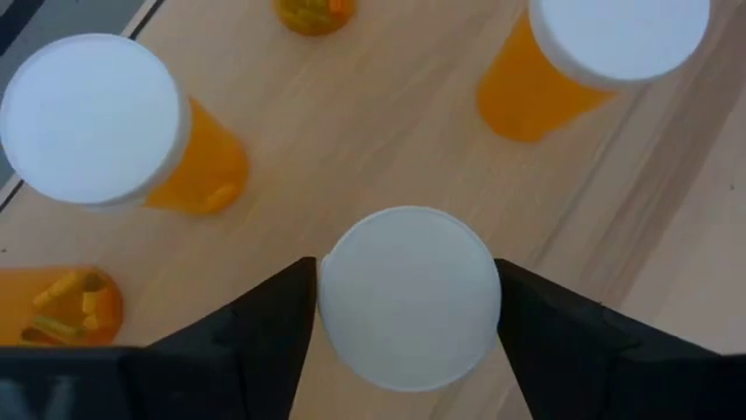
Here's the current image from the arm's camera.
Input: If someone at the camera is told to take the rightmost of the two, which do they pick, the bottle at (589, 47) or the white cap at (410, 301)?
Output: the bottle
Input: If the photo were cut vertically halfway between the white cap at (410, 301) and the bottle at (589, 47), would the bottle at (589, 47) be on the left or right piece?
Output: right
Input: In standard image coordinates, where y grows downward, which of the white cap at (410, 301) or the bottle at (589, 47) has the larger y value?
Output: the white cap
